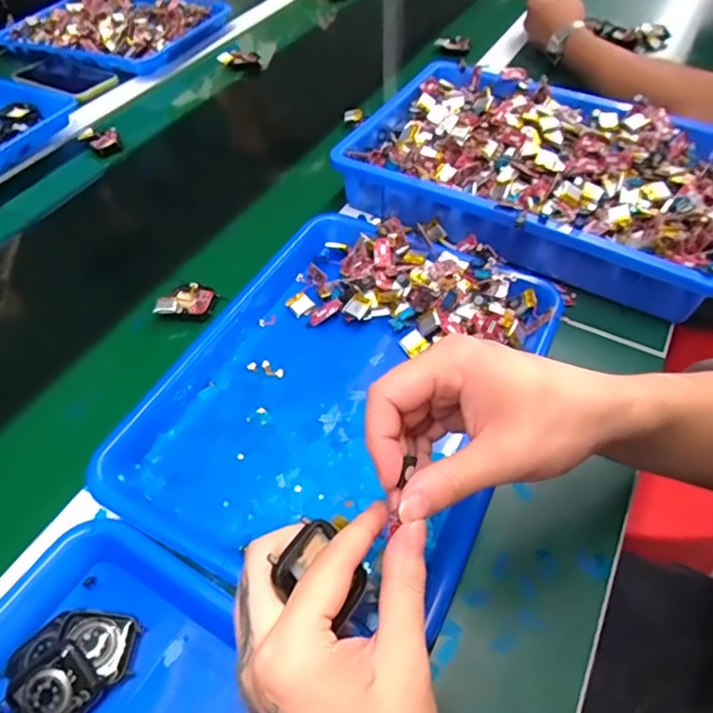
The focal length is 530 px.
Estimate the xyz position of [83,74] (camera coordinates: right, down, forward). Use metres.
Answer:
(-0.411, -0.423, 0.790)

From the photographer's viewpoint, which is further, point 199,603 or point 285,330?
point 285,330

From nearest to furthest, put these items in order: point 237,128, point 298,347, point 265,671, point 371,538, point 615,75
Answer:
point 265,671 < point 371,538 < point 298,347 < point 615,75 < point 237,128

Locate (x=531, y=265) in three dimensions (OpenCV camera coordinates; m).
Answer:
(0.164, -0.086, 0.494)

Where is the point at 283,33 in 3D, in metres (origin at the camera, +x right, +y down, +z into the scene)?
(-0.153, -0.677, 1.101)

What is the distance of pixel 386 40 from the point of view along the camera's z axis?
4.356ft

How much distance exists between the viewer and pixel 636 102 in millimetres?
541

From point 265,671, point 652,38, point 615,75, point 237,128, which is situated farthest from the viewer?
point 237,128

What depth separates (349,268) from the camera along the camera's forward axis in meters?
0.489

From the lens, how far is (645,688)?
38.7 cm

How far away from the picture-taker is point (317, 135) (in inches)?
57.88

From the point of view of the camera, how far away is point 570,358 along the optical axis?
0.469 meters

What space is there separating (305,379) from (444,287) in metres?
0.142

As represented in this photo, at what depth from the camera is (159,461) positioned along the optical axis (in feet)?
1.239

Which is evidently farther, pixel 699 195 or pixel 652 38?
pixel 652 38

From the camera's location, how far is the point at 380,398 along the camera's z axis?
24.4 cm

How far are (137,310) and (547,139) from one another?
1459 mm

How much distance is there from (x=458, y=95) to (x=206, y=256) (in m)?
1.231

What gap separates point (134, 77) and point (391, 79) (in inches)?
32.64

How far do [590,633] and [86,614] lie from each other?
0.970 ft

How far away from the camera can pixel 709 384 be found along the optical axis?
29.5 centimetres

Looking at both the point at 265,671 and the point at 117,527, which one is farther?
the point at 117,527

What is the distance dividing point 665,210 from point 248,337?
38.5cm
